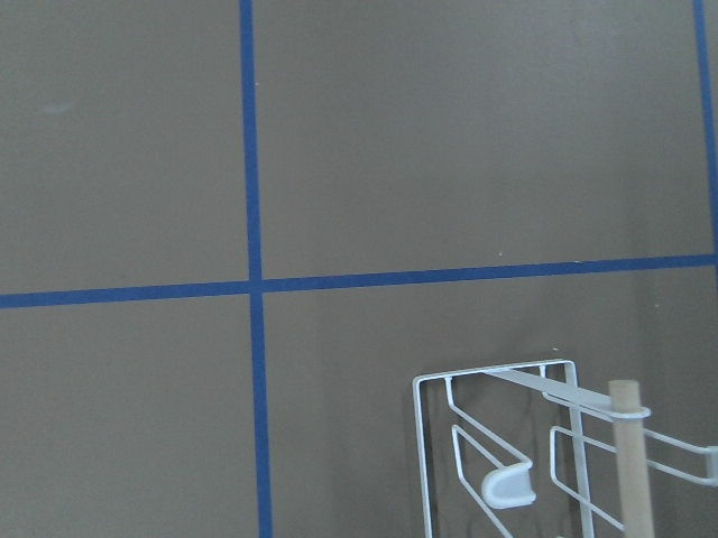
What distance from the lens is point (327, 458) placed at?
0.40 metres

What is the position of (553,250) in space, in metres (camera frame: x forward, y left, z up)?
(0.440, -0.164, 0.017)

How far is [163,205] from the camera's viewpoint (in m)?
0.40

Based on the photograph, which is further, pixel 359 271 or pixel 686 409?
pixel 686 409

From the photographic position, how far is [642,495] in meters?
0.25

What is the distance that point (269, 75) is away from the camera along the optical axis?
1.373 feet

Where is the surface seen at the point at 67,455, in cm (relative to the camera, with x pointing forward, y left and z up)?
(38.0, 21.3, -13.5)

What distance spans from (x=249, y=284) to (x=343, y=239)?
0.270 ft

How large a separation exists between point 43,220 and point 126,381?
0.14 meters

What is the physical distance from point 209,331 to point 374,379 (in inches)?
5.26

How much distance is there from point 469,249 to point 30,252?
33.9cm

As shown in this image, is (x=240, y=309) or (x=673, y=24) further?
(x=673, y=24)

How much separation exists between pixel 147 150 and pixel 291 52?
0.14m

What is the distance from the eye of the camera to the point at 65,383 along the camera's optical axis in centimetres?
38.4

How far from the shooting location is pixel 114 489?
0.38 m

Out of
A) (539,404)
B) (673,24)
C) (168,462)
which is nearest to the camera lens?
(168,462)

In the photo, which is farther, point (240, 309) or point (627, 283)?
point (627, 283)

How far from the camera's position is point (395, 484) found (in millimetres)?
409

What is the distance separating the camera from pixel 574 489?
0.43 m

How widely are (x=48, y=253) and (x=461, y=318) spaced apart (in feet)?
1.06

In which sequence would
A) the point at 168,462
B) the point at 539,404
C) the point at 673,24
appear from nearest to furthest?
1. the point at 168,462
2. the point at 539,404
3. the point at 673,24

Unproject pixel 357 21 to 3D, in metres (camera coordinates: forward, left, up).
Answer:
(0.430, 0.001, 0.206)

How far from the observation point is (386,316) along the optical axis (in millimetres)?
418
